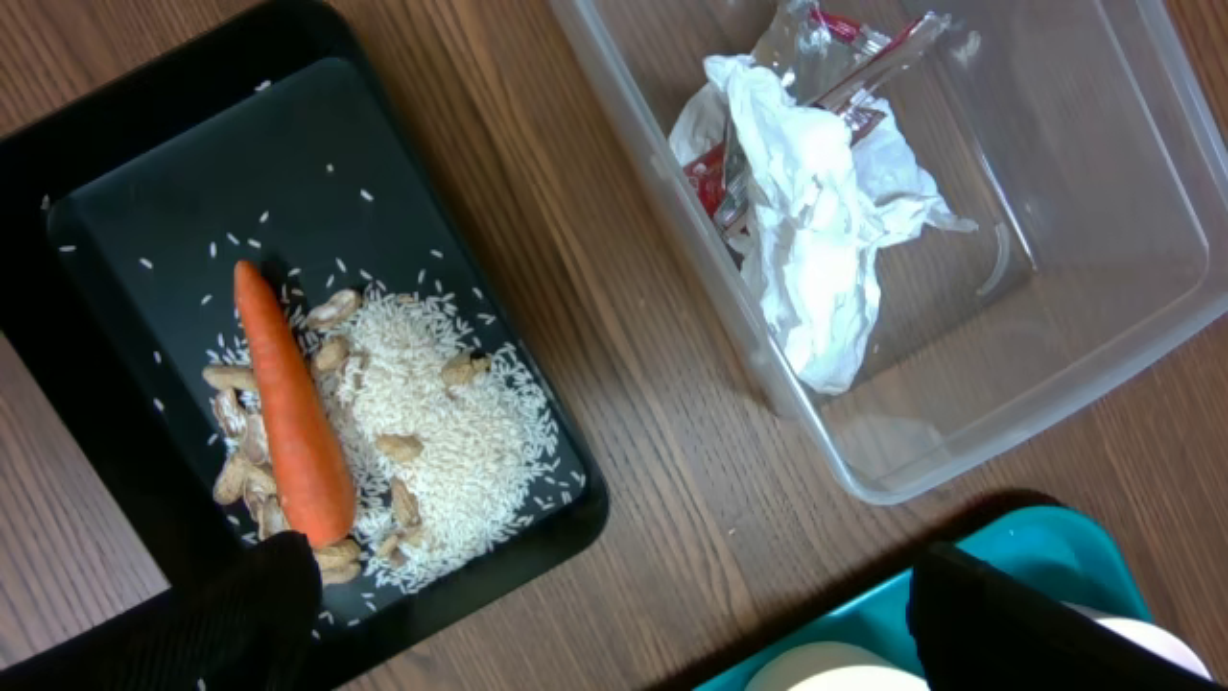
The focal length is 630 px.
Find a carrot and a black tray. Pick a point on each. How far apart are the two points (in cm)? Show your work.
Carrot: at (304, 450), depth ≈ 27.9 cm
Black tray: at (150, 171), depth ≈ 29.0 cm
Difference across the image ≈ 15.1 cm
Depth difference = 29.0 - 27.9 = 1.1 cm
Distance = sqrt(difference across the image^2 + depth difference^2) = sqrt(15.1^2 + 1.1^2) = 15.1 cm
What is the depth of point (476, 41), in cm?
29.9
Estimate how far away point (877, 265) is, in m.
0.319
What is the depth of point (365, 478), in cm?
30.3
